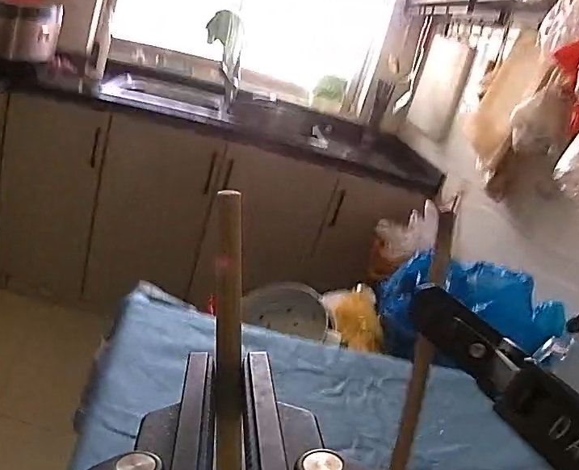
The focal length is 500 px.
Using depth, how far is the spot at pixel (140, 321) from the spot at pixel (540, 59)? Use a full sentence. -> Between the spot at pixel (140, 321) and the spot at pixel (540, 59), the distance is 992 millimeters.
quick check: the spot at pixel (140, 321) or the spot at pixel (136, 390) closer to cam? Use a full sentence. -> Comparing the spot at pixel (140, 321) with the spot at pixel (136, 390), the nearer to the camera is the spot at pixel (136, 390).
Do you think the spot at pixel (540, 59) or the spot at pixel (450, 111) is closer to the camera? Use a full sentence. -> Of the spot at pixel (540, 59) and the spot at pixel (450, 111), the shallower in depth is the spot at pixel (540, 59).
